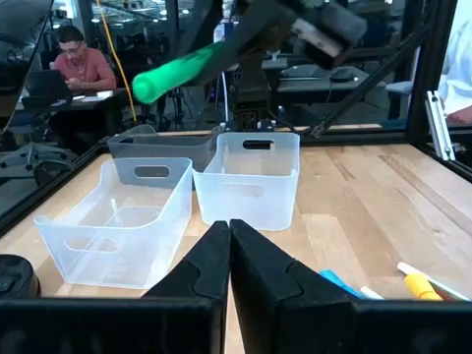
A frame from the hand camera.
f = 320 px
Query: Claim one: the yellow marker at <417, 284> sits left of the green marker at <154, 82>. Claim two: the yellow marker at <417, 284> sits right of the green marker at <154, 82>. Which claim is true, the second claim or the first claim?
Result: The second claim
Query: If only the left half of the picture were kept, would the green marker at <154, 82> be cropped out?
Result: No
